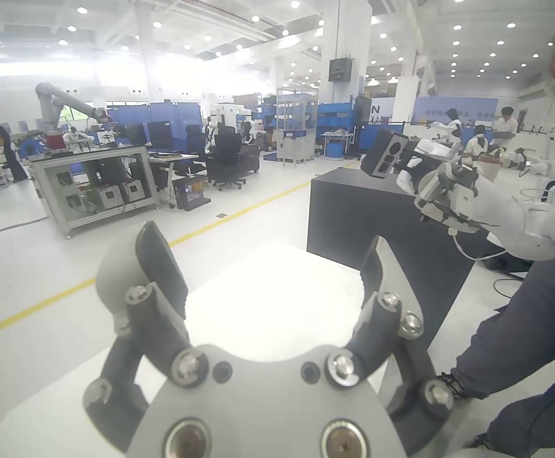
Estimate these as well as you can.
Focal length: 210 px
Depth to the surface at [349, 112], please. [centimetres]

551

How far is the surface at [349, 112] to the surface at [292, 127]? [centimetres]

161

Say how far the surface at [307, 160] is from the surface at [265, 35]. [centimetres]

422

